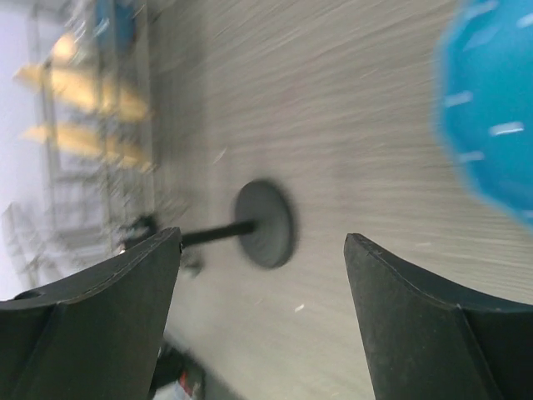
The horizontal offset in the image from the tool tip to the blue plate located at (485, 47) is 14.3 centimeters right.
The forward offset of the blue plate located at (485, 47) from the gripper's fingertips along the gripper's pointing direction is 12.8 centimeters.
